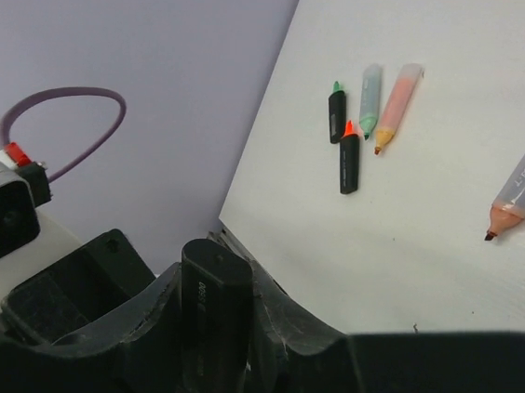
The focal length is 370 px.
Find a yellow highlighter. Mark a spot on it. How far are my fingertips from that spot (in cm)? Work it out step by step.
Where the fingertips would meet: pixel (215, 268), depth ≈ 14.9 cm
Yellow highlighter: pixel (410, 73), depth ≈ 39.6 cm
Forward = object depth − fingertip depth = 39.6 − 14.9 = 24.7 cm
Right of the fingertips ≈ 20.2 cm
Down from the fingertips ≈ -17.9 cm
Straight-line distance = √(forward² + right² + down²) = √(24.7² + 20.2² + (-17.9)²) = 36.6 cm
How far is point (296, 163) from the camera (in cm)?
58.9
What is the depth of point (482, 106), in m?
0.316
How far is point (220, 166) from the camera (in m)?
0.830
